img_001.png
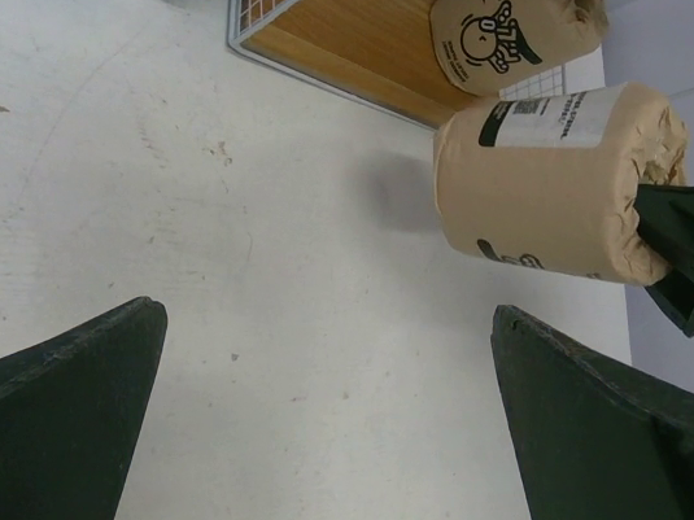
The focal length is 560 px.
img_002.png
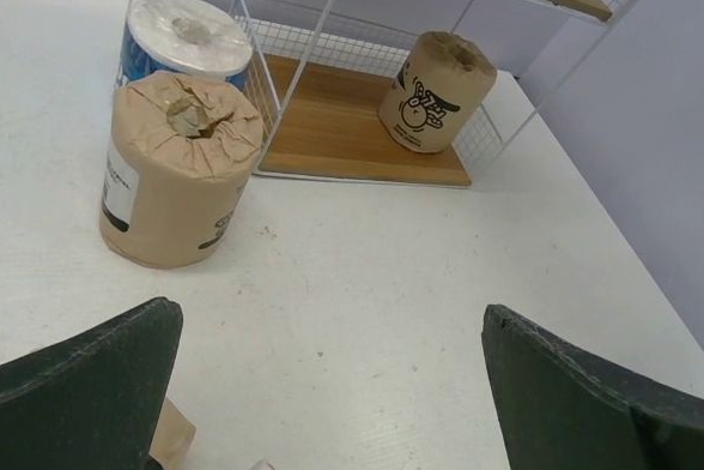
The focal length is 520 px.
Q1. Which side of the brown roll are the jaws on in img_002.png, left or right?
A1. right

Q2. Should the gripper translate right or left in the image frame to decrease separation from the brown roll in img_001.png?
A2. right

